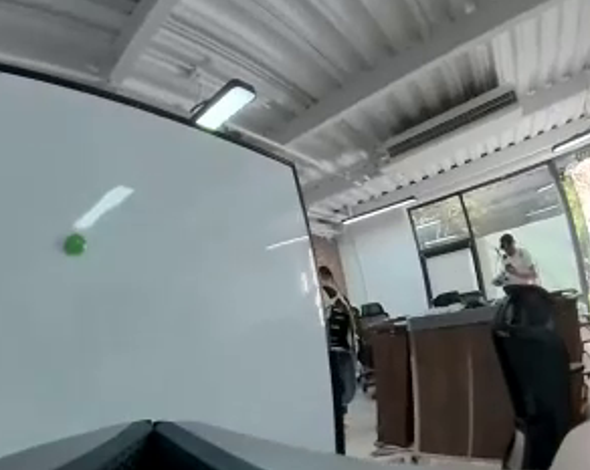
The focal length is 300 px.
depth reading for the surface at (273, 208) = 3 feet
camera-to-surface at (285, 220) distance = 3 feet
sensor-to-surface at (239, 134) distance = 8 feet
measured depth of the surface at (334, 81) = 9 feet
